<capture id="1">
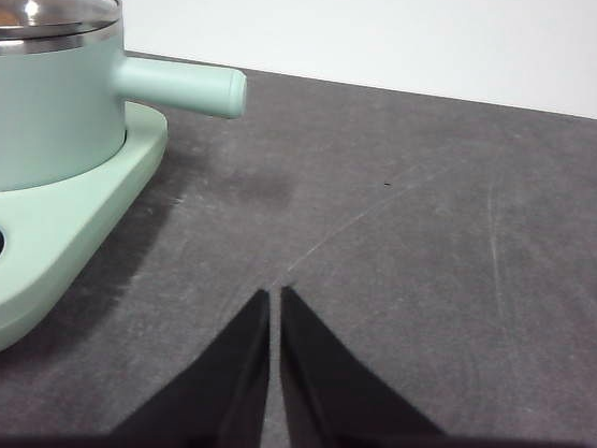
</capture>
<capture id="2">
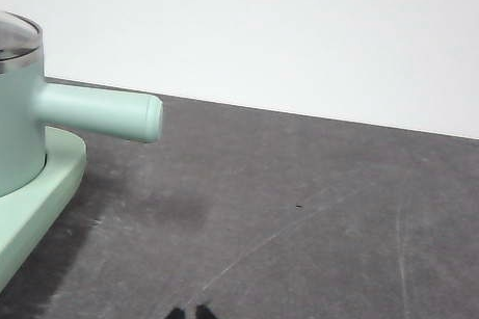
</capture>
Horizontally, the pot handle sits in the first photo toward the left.
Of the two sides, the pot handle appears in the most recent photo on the left.
